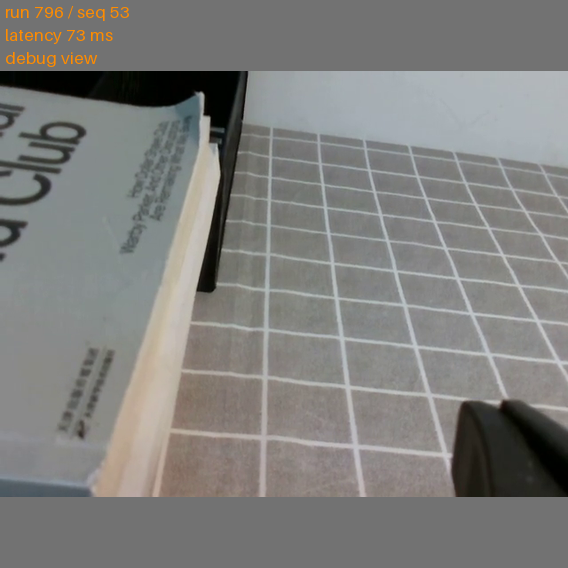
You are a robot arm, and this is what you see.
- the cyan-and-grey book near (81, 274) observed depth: 154 millimetres
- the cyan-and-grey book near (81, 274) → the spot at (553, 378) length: 329 millimetres
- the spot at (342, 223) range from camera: 458 millimetres
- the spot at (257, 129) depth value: 554 millimetres
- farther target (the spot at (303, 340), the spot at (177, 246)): the spot at (303, 340)
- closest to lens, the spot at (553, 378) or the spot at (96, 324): the spot at (96, 324)
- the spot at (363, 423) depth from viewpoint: 314 millimetres
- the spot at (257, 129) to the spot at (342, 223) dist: 164 millimetres
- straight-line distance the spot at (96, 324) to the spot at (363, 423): 209 millimetres
